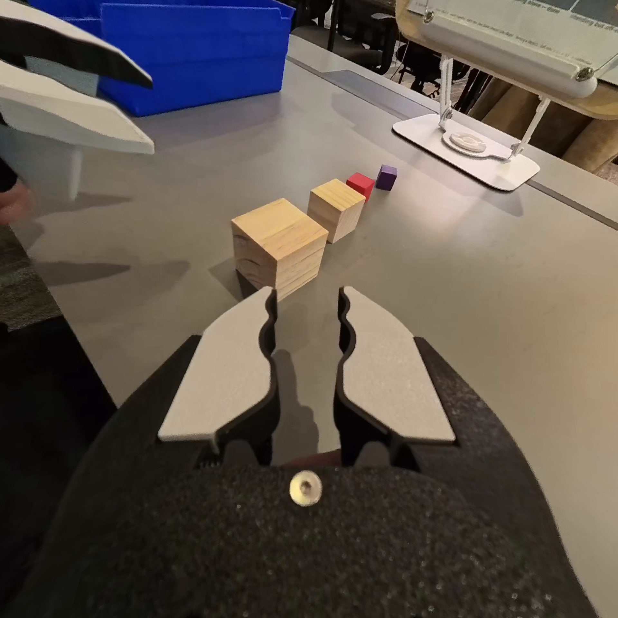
Depth-wise, the surface at (399,229) or the surface at (262,283): which comes first?
Answer:
The surface at (262,283)
Quick one: the surface at (369,422) or the surface at (611,383), which is farther out from the camera?
Answer:
The surface at (611,383)
As seen in the photo, which lies farther from the camera: the surface at (446,286) or the surface at (393,140)?
Answer:
The surface at (393,140)
Find the distance between the surface at (553,145) and the camera.
Answer:
~120.5 centimeters
I want to know how far the surface at (369,422) is from the surface at (262,283).
Answer:
~15.5 centimeters
